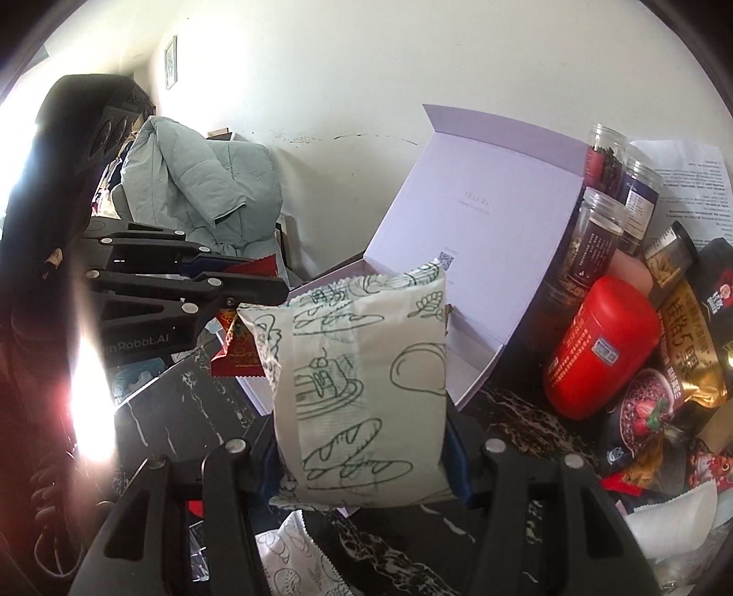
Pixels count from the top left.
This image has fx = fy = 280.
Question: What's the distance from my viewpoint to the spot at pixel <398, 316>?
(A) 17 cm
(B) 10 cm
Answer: (B)

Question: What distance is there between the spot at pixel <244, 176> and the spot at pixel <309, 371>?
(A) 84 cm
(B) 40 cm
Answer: (A)

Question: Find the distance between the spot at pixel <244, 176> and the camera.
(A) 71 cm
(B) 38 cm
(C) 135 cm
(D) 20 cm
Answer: (A)

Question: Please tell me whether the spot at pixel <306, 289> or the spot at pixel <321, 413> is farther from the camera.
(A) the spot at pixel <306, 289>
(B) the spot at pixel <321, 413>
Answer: (A)

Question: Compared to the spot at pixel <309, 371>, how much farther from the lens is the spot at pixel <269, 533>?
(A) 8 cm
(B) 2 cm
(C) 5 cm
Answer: (A)

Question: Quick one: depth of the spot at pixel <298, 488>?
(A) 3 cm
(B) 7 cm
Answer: (B)

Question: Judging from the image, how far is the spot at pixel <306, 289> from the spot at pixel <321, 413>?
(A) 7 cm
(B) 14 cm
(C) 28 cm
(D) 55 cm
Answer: (C)

